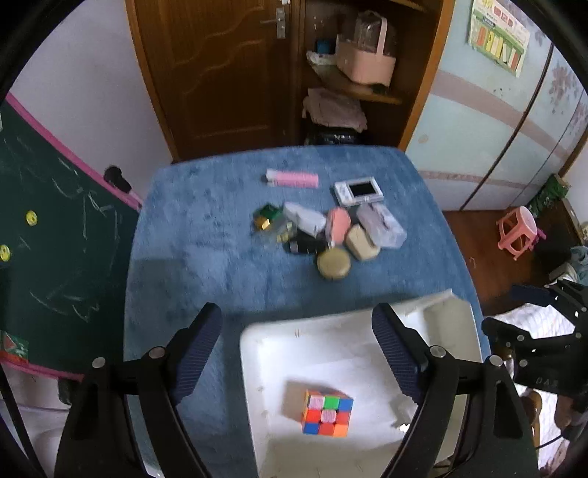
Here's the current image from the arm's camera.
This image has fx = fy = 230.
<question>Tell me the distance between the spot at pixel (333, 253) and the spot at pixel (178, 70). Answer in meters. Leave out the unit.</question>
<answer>1.281</answer>
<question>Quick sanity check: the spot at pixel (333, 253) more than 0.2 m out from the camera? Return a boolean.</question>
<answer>true</answer>
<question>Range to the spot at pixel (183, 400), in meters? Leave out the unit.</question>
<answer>0.246</answer>
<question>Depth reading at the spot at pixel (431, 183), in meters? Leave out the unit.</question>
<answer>1.016</answer>
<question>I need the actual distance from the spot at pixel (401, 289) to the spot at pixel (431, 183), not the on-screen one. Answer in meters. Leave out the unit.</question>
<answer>0.966</answer>
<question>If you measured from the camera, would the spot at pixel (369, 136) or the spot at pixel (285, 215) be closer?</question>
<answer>spot at pixel (285, 215)</answer>
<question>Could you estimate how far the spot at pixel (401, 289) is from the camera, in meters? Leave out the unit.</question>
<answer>0.340</answer>
